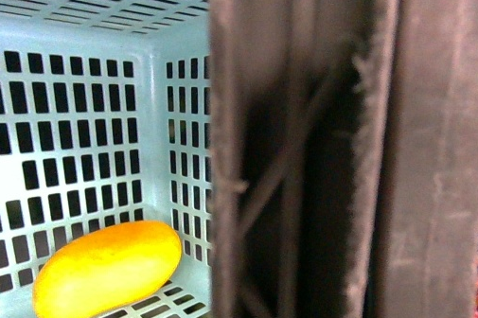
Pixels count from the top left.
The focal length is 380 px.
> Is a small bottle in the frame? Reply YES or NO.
NO
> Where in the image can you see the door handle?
no door handle visible
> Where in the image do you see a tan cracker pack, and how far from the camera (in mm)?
tan cracker pack not visible
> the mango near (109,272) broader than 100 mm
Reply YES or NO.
NO
